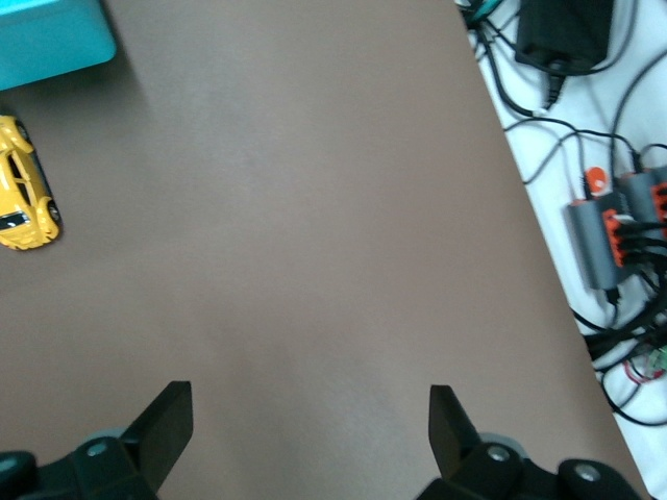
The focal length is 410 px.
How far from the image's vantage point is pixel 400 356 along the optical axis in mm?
392

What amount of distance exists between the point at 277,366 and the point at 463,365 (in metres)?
0.18

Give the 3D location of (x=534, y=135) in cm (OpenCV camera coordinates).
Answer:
(20.5, -12.4, 41.8)

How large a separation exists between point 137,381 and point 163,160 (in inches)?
7.68

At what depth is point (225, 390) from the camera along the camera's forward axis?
14.39 inches

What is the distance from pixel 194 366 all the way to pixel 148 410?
0.25 m

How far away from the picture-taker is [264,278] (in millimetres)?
368

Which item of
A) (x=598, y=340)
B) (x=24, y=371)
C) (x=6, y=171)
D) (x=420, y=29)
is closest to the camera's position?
(x=6, y=171)

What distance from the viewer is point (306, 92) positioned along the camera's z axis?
0.37m

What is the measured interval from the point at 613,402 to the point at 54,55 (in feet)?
2.01

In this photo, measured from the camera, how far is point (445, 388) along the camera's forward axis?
14.2 centimetres

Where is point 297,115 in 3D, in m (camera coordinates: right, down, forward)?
(-0.036, -0.127, 0.368)

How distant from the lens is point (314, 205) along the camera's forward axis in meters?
0.37

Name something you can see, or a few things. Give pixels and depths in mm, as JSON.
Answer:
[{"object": "car", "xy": [24, 201], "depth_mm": 308}, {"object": "power block", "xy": [598, 234], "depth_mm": 406}, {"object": "bin", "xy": [53, 43], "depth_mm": 283}]

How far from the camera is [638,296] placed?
43.6 centimetres

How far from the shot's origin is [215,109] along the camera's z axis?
1.167 ft

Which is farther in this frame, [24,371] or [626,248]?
[626,248]
